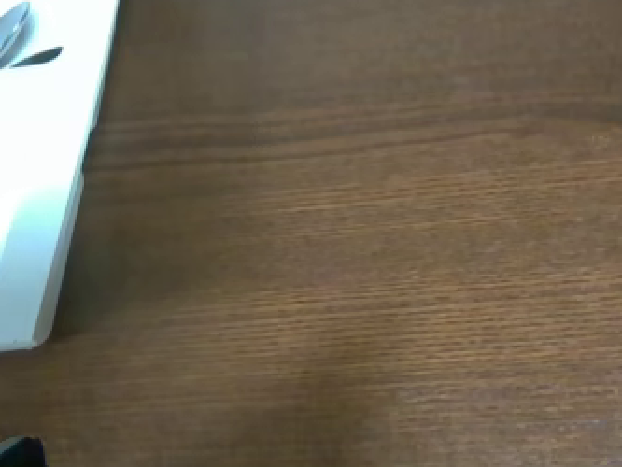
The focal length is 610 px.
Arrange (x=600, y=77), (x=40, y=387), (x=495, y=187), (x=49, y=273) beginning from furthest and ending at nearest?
(x=600, y=77)
(x=495, y=187)
(x=40, y=387)
(x=49, y=273)

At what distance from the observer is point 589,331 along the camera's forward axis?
0.640 ft

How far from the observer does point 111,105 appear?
0.283m

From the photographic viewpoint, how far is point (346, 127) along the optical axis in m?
0.257

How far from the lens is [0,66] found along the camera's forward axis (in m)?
0.301

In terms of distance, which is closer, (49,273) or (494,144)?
(49,273)

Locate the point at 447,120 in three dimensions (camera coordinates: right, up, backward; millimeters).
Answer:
(57, 47, -252)

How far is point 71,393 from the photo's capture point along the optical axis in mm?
206

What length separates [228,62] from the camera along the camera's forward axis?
0.945 feet

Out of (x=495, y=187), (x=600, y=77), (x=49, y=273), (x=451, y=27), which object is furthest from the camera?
(x=451, y=27)

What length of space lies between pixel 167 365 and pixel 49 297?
55 millimetres

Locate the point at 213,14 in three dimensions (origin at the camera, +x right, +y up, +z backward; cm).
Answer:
(-4.9, 11.1, -31.0)

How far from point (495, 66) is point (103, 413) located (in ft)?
0.694

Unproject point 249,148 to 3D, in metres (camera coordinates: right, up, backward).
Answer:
(-0.026, 0.036, -0.257)

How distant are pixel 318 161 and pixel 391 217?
0.133ft

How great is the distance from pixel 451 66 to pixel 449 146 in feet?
0.156

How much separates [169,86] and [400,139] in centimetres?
11.2

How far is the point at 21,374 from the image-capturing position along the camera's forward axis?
213mm

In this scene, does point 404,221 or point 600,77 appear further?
point 600,77

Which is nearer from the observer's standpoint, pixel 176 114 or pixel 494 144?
pixel 494 144

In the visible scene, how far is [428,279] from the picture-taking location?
213 millimetres

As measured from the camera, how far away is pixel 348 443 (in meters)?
0.185

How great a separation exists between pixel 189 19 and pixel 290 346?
0.187m
